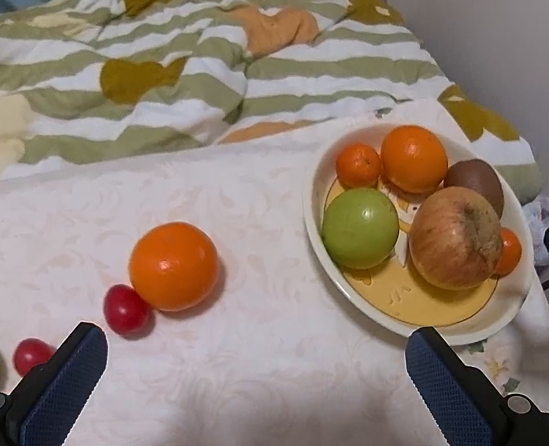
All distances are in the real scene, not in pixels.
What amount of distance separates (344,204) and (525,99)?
30.27 inches

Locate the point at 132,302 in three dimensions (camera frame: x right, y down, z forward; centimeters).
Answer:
(-8.8, 5.0, 20.6)

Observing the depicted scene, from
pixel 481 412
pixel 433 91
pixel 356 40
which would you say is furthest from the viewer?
pixel 356 40

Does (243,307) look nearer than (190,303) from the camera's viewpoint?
No

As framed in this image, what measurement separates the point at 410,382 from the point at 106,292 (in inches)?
8.35

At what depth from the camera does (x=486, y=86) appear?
78.8cm

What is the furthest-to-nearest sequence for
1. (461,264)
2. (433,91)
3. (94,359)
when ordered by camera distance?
(433,91), (461,264), (94,359)

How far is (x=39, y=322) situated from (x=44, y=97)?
1.803ft

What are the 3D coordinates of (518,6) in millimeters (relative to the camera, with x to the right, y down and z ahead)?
(594, -517, 584)

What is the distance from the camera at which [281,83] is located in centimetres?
68.2

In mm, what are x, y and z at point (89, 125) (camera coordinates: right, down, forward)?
(-337, -181, 573)

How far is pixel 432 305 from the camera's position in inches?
9.43

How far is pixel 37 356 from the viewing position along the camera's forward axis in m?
0.178

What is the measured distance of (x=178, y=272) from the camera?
0.671 ft

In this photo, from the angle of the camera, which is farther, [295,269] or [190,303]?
[295,269]

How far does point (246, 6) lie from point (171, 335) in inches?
33.03

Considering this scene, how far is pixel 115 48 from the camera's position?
72.5cm

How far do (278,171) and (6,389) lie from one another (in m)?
0.281

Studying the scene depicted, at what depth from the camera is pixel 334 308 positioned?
0.241m

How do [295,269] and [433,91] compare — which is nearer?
[295,269]

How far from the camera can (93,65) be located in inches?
23.47

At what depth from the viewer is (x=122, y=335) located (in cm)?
20.8

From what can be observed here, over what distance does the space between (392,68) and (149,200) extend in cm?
66.2
